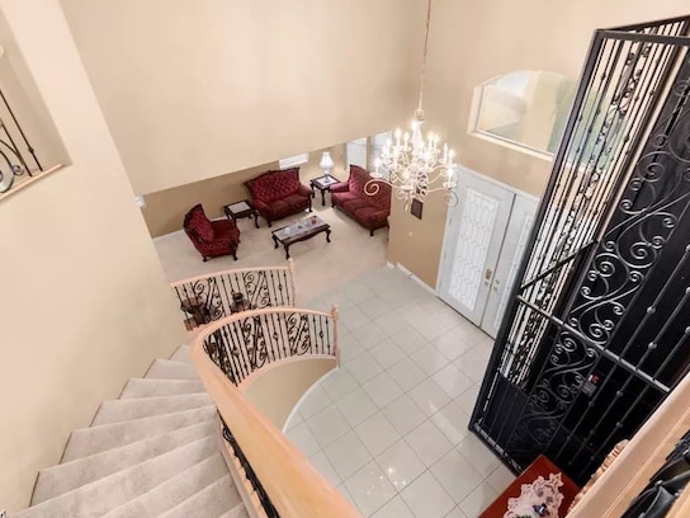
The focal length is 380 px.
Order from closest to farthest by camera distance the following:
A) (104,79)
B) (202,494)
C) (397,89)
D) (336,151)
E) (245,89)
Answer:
(202,494) < (104,79) < (245,89) < (397,89) < (336,151)

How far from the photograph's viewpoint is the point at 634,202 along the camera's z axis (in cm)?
303

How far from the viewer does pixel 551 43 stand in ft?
12.3

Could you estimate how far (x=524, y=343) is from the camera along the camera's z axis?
145 inches

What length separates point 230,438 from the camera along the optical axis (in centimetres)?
238

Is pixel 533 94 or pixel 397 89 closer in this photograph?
pixel 533 94

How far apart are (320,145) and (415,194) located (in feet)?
6.66

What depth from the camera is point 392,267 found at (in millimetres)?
7244

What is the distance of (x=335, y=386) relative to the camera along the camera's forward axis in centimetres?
502

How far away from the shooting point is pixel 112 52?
11.6ft

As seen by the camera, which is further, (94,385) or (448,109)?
(448,109)

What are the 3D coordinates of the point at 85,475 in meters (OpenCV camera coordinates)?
(-1.84, 1.54, 2.69)

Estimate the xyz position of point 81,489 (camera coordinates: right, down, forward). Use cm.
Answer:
(-168, 147, 242)

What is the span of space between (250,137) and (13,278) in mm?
2871

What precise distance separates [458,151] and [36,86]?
446 cm

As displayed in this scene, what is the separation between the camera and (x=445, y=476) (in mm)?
4022

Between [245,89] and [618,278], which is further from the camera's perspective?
[245,89]

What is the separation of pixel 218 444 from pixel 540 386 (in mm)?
2859

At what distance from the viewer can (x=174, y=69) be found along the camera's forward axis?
152 inches

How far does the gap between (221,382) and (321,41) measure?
4319 mm

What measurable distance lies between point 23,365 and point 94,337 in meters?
0.69

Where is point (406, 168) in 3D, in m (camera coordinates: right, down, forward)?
(0.58, -0.86, 3.63)

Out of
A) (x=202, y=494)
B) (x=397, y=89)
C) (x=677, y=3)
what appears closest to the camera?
(x=202, y=494)
